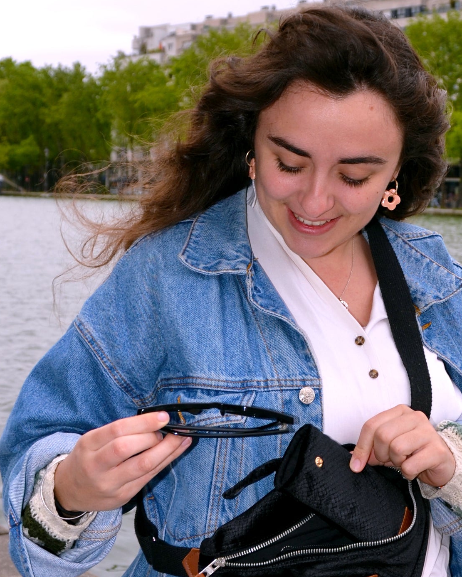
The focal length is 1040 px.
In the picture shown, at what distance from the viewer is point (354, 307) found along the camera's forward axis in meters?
1.83

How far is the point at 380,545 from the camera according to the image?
1.54m

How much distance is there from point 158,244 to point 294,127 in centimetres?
29

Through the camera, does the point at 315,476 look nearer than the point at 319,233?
Yes

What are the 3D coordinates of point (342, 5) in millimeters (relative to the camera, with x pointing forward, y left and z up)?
(1790, -189, 481)

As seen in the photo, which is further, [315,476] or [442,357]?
[442,357]

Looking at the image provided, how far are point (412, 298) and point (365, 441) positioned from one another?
407 mm

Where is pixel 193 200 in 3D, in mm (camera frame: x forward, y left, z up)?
(1864, 65, 155)

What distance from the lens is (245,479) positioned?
1.53 meters

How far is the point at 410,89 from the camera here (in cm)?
174

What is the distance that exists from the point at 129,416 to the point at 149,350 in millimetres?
122

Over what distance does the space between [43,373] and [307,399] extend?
417mm

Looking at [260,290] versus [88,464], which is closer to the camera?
[88,464]

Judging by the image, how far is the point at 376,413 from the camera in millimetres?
1692

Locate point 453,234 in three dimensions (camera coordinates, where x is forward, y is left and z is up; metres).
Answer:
(40.54, -8.69, 2.12)

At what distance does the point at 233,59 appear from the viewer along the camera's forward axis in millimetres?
1870

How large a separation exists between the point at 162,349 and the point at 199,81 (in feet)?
2.66

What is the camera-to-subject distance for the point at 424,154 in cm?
195

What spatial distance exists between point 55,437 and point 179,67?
75351 millimetres

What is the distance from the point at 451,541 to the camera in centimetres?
184

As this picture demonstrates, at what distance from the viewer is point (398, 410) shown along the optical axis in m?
1.55
